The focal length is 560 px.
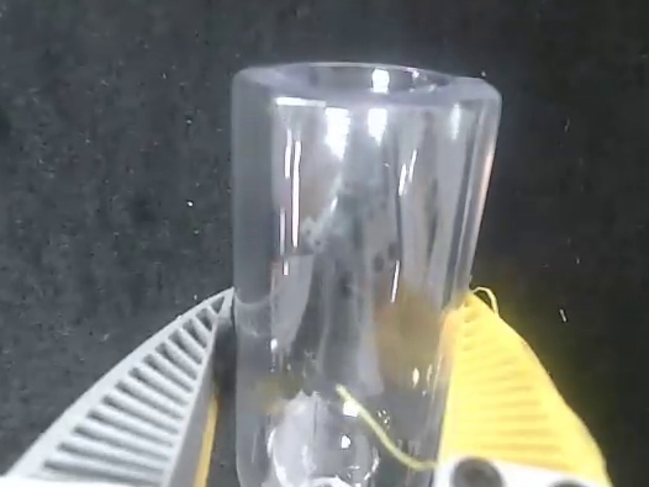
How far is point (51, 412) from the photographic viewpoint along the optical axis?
0.484 ft

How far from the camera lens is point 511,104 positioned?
0.442 feet

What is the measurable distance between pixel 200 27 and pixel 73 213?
0.179 ft

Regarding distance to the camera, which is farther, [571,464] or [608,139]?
[608,139]

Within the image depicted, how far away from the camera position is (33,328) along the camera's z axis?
14.2 centimetres

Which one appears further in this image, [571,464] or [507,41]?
[507,41]

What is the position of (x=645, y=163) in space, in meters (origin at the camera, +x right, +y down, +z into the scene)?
(0.078, -0.020, 0.139)

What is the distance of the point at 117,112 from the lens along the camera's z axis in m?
0.131

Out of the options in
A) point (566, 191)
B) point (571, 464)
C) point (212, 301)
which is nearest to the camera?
point (571, 464)

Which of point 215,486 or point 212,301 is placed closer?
point 212,301

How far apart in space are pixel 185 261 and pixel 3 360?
55mm

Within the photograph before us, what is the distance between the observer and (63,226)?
0.137 m

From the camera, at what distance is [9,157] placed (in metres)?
0.132

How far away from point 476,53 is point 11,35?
10.8 cm

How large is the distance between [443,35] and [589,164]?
0.157ft

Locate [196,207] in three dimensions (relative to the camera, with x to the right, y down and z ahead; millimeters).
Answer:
(-32, -9, 137)

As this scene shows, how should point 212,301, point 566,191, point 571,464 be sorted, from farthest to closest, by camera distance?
point 566,191 → point 212,301 → point 571,464

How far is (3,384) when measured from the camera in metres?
0.145

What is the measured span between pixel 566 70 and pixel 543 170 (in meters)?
0.024

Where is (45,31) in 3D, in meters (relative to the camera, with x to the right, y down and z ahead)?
(-0.064, -0.049, 0.126)

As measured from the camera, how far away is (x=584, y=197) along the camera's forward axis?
141mm

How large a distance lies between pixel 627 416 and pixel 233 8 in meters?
0.145

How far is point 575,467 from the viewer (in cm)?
8.1
